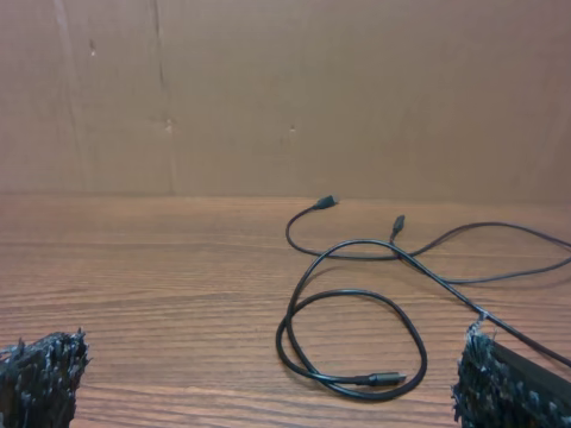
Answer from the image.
Operator: Tell me how far into the scene the spot at (208,274) sits, measured from the camera. Report lengths in cm. Number only.
Robot: 43.8
Operator: How much farther from the viewer is the spot at (150,71) than the spot at (119,377) in cm? Number only.
Robot: 24.9
Operator: the spot at (230,397) further than 60 centimetres from cam
Robot: No
